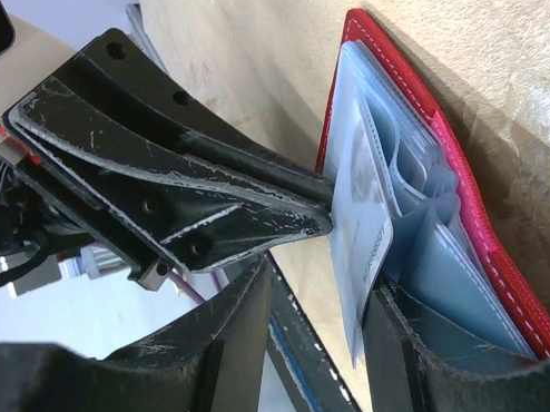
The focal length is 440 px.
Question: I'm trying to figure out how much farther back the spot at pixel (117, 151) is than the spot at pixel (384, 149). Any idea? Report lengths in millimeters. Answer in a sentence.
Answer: It's 42 mm deeper.

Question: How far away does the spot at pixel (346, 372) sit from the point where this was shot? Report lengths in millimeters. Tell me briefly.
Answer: Approximately 249 mm.

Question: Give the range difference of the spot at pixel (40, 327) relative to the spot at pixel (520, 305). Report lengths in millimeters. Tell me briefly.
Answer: Estimated 2575 mm.

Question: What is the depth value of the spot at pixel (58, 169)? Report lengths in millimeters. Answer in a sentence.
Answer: That's 183 mm.

